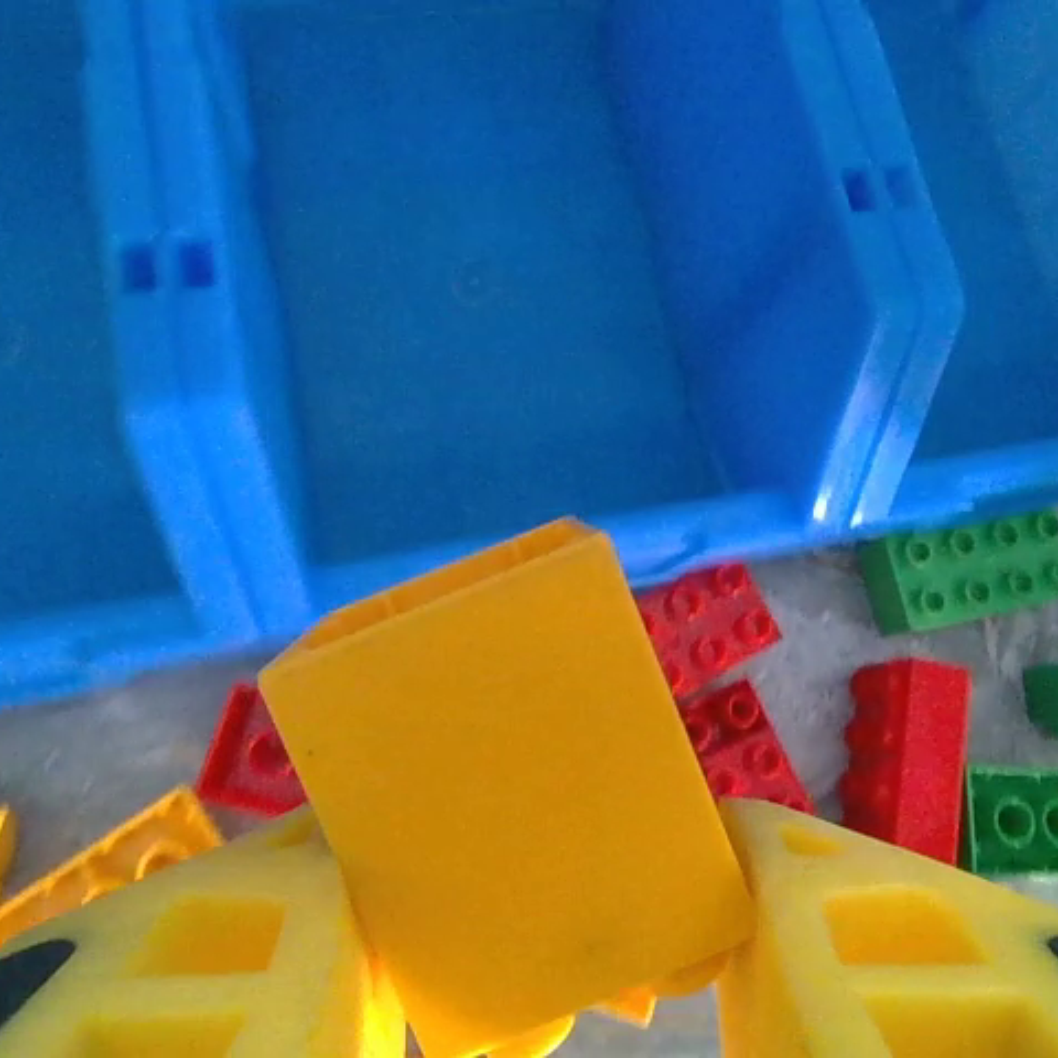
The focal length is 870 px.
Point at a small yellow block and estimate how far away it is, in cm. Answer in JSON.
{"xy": [479, 721], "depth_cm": 7.2}
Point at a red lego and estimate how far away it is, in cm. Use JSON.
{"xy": [907, 737], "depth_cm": 24.7}
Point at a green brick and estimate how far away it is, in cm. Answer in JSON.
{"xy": [959, 574], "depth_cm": 27.4}
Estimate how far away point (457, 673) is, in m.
0.07
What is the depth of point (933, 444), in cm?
30.4
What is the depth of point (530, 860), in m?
0.07
